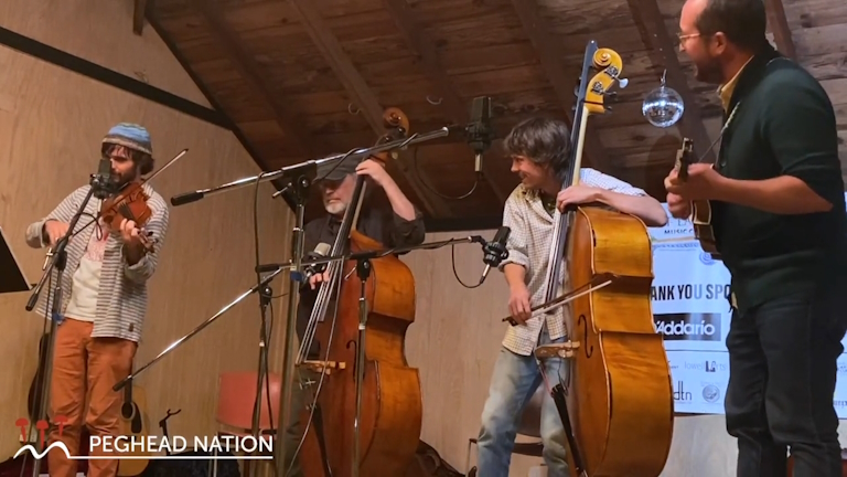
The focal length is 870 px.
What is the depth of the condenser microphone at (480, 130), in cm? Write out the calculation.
Edge pixels: (478, 96), (478, 173)
Actual size across the line of sight ≈ 20.5 cm
Size in the image = 173 − 96 = 77 px
Distance = focal length × actual size ÷ size in the image = 870 × 20.5 ÷ 77 = 231.6 cm
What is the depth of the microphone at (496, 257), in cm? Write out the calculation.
Edge pixels: (509, 227), (479, 282)
Actual size across the line of sight ≈ 18.1 cm
Size in the image = √((509 − 479)² + (282 − 227)²) = 63 px
Distance = focal length × actual size ÷ size in the image = 870 × 18.1 ÷ 63 = 250.0 cm
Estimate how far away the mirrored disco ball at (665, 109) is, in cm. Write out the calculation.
Edge pixels: (663, 85), (663, 128)
Actual size across the line of sight ≈ 18.3 cm
Size in the image = 128 − 85 = 43 px
Distance = focal length × actual size ÷ size in the image = 870 × 18.3 ÷ 43 = 370.3 cm
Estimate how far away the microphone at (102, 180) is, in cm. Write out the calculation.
Edge pixels: (100, 158), (105, 198)
Actual size across the line of sight ≈ 14.2 cm
Size in the image = √((105 − 100)² + (198 − 158)²) = 40 px
Distance = focal length × actual size ÷ size in the image = 870 × 14.2 ÷ 40 = 308.9 cm
